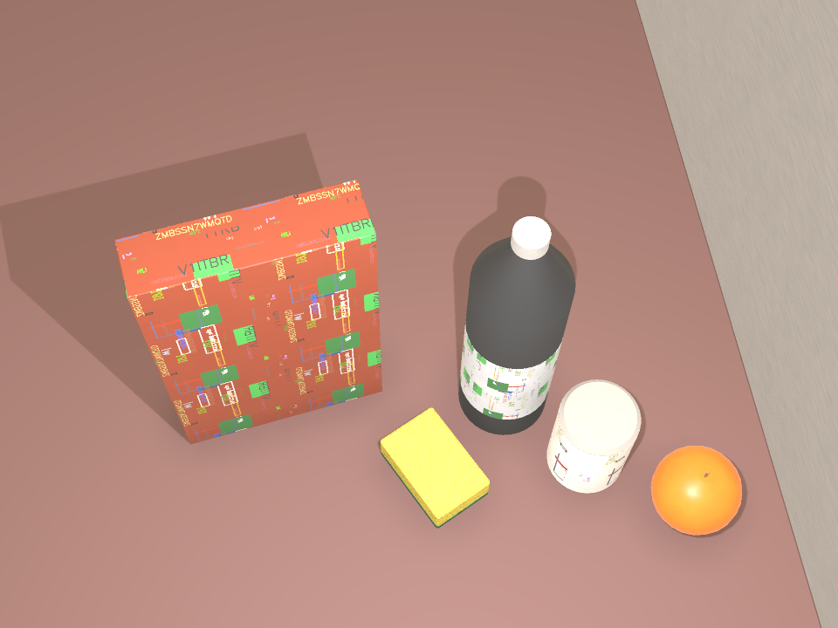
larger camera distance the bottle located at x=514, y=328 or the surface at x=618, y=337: The surface at x=618, y=337.
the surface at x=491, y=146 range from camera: 133.8 centimeters.
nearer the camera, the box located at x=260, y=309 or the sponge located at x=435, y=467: The box.
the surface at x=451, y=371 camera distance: 121.0 centimeters.
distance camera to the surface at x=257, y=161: 132.4 centimeters.
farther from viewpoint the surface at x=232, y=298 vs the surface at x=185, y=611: The surface at x=185, y=611.
